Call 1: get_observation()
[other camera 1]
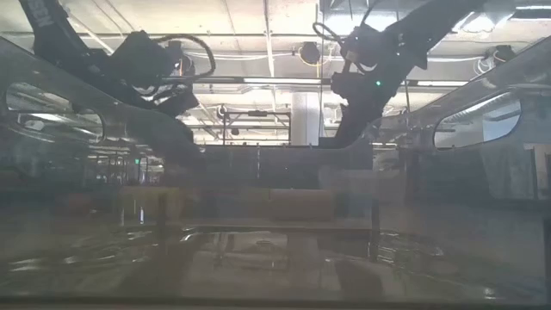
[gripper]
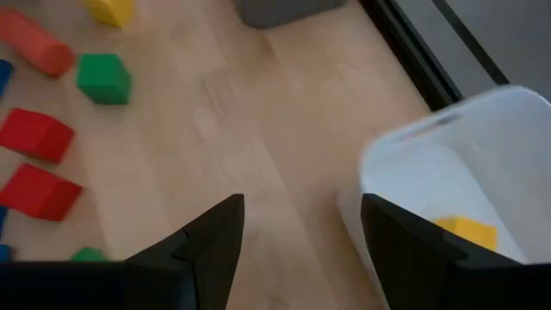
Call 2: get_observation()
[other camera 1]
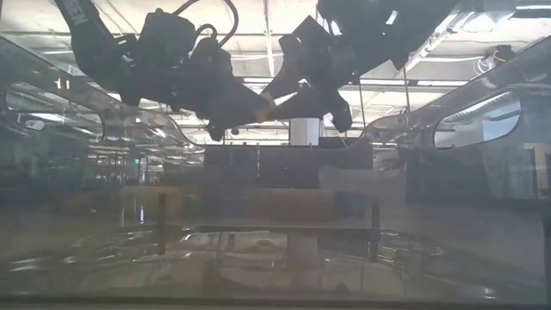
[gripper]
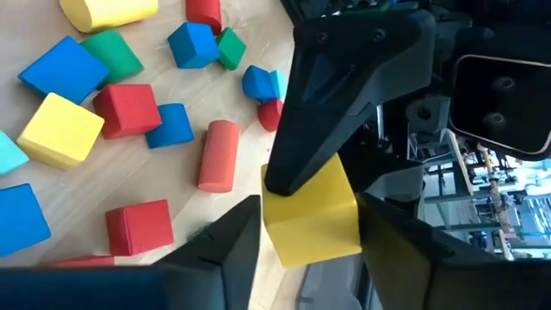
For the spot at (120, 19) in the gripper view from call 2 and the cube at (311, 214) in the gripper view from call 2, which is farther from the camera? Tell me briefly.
The spot at (120, 19) in the gripper view from call 2.

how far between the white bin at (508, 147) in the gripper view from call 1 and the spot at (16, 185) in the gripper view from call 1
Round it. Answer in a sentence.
I get 0.34 m.

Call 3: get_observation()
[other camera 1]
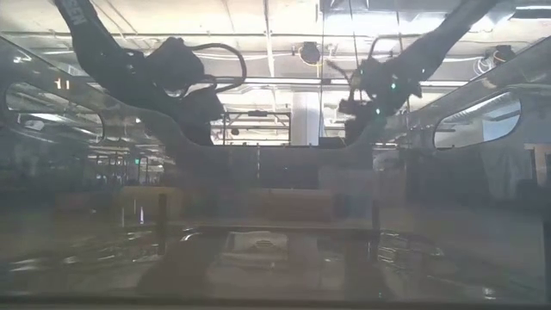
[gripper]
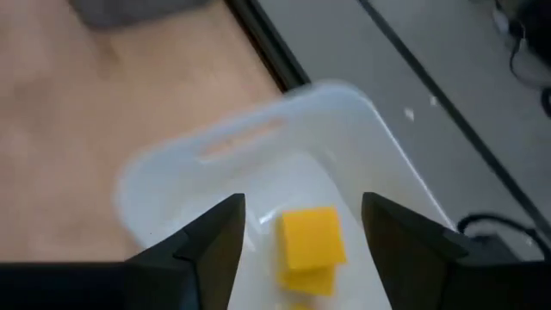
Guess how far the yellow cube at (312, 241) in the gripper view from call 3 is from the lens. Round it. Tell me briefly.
Roughly 0.17 m.

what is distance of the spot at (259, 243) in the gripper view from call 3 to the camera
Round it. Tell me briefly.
0.20 m or so.

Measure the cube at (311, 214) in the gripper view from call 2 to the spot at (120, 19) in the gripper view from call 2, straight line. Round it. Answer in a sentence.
That's roughly 0.20 m.

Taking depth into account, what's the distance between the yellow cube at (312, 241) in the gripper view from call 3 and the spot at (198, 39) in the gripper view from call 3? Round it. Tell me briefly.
Close to 0.20 m.

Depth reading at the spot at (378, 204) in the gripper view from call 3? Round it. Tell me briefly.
Approximately 0.09 m.

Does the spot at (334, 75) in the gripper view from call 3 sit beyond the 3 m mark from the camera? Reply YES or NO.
NO

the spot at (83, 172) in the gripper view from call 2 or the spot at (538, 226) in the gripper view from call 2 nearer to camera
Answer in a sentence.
The spot at (83, 172) in the gripper view from call 2 is closest.

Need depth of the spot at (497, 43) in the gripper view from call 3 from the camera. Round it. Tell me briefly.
Roughly 1.60 m.

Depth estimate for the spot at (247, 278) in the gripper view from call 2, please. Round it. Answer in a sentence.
The depth is 0.08 m.

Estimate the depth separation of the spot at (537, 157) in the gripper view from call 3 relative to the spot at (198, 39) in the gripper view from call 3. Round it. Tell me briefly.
Roughly 1.04 m farther from the camera.

